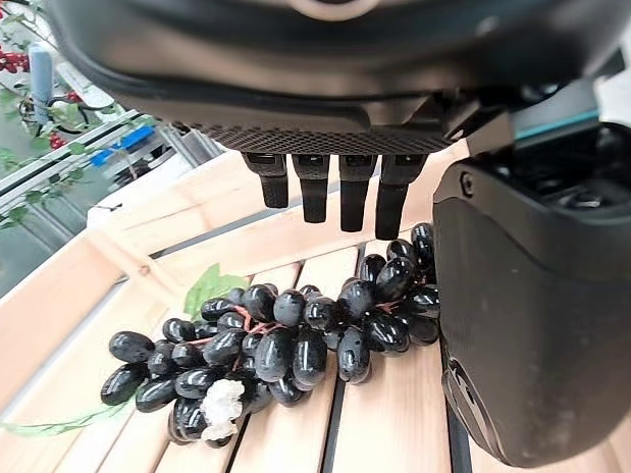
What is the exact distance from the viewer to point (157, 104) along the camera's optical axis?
2.46 inches

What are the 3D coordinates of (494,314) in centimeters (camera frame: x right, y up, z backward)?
(4.1, -1.8, -7.0)

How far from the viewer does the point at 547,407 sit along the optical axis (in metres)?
0.073

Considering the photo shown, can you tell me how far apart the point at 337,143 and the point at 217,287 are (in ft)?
0.898

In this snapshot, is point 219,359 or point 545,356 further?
point 219,359

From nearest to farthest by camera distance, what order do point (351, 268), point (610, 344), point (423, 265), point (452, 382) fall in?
point (610, 344) < point (452, 382) < point (423, 265) < point (351, 268)

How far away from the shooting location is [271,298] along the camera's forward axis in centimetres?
19.8

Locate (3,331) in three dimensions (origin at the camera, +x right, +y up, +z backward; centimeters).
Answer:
(-29.0, -8.9, -29.2)

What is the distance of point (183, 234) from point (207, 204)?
0.174ft

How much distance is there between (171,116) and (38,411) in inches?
13.69

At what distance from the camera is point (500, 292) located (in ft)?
0.217

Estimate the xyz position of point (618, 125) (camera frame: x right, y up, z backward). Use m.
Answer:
(0.053, 0.019, -0.053)

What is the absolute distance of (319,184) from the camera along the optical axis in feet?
0.484

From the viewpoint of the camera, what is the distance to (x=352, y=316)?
0.178 metres

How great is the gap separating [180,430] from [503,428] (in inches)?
6.94

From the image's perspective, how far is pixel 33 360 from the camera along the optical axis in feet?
0.997

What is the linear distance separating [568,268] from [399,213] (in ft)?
0.326

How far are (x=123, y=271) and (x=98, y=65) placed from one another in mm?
375

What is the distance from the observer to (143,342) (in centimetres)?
21.7

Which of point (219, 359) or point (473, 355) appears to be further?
point (219, 359)

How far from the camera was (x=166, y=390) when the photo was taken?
0.639 feet

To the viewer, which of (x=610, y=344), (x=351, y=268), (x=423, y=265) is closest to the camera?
(x=610, y=344)

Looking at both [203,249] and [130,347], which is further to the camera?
[203,249]
